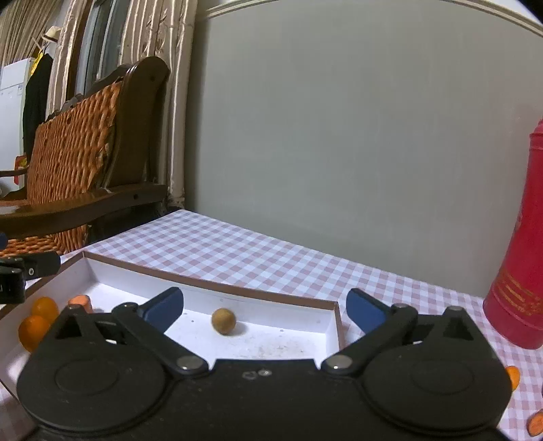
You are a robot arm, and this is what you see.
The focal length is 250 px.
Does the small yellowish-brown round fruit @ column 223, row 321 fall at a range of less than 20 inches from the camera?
Yes

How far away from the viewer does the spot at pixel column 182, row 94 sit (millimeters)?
537 millimeters

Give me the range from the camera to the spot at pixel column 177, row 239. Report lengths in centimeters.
45.4 centimeters

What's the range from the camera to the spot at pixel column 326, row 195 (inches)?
18.6 inches

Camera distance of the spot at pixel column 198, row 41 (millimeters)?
518 millimeters

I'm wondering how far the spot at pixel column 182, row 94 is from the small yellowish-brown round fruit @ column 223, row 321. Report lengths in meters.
0.547 meters

